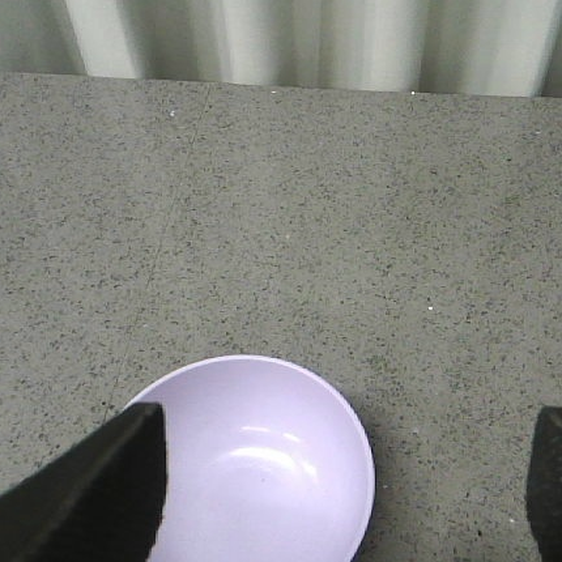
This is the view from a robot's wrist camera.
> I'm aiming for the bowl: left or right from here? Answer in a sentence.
To bring the tool in line with the bowl, nudge it left.
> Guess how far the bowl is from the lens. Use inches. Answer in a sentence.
The estimated depth of the bowl from the camera is 13.6 inches.
